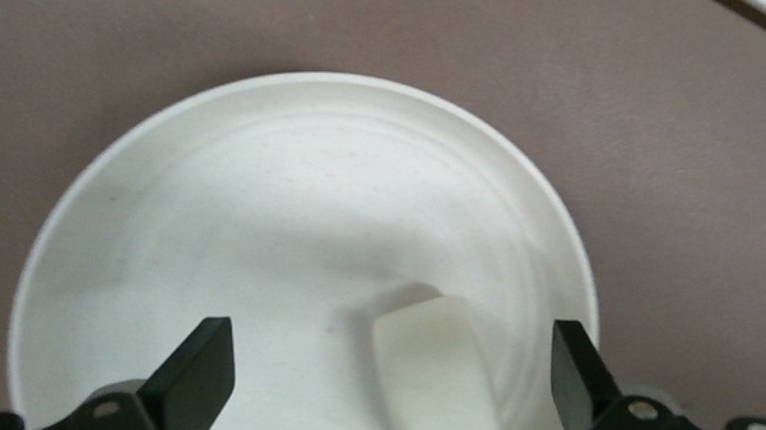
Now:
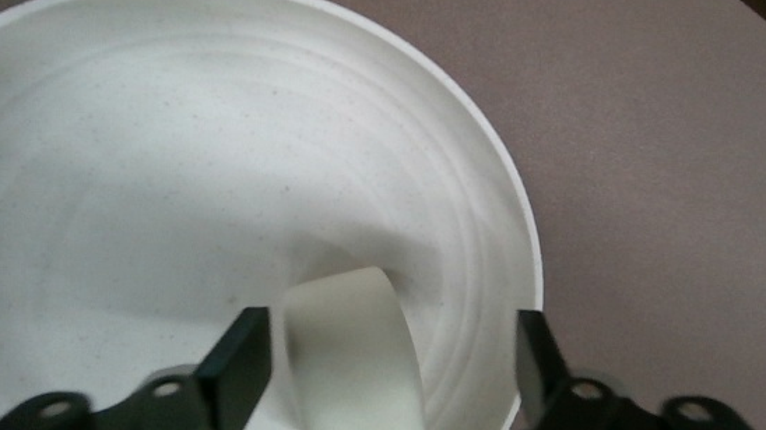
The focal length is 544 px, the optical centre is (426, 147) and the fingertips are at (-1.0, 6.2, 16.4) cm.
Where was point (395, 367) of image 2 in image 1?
[471, 382]
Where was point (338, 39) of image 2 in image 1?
[402, 108]
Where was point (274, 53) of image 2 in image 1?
[351, 123]
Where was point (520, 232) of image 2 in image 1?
[572, 258]
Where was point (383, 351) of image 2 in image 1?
[460, 368]
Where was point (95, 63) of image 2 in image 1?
[212, 145]
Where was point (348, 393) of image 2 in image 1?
[434, 405]
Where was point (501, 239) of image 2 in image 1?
[555, 265]
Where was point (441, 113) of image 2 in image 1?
[494, 161]
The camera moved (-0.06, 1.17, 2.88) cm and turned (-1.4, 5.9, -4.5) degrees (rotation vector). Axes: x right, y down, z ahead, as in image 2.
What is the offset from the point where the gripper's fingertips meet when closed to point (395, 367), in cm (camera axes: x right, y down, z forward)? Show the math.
In image 1: (471, 382)
Lens distortion: small
With the camera's turn undone = (471, 382) rotated by (1.4, -5.9, 4.5) degrees = (397, 367)
Disparity in x = 397 − 395 = 2 px, too small to triangulate
Depth ≈ 15.1 cm
Right of the camera = (x − centre x) × depth / focal length = (395 − 426) × 15.1 / 544 = -0.9 cm
Down from the camera = (y − centre y) × depth / focal length = (367 − 147) × 15.1 / 544 = 6.1 cm
Offset = (right, down, depth) − fingertips = (-0.9, 6.1, 15.1) − (-1.0, 6.2, 16.4) = (0.1, -0.1, -1.3) cm
If I closed now, would that point be between the fingertips? yes
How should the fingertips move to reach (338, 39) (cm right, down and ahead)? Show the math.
In image 1: (402, 108)
Lens distortion: small
With the camera's turn undone = (402, 108) rotated by (1.4, -5.9, 4.5) degrees = (349, 90)
Disparity in y = 90 − 39 = 51 px
Pixels from centre = 90 − 147 = -57 px
Depth = (focal length × move down − pixels from centre × move ahead) / disparity = (544 × 1.17 − (-57) × 2.88) / 51 = (636.48 − (-164.16)) / 51 = 800.64 / 51 = 15.7 cm
Right of the camera = (x − centre x) × depth / focal length = (338 − 426) × 15.7 / 544 = -2.5 cm
Down from the camera = (y − centre y) × depth / focal length = (39 − 147) × 15.7 / 544 = -3.1 cm
Offset = (right, down, depth) − fingertips = (-2.5, -3.1, 15.7) − (-1.0, 6.2, 16.4) = (-1.5, -9.3, -0.7) cm
If I closed now, would that point be between the fingertips? no
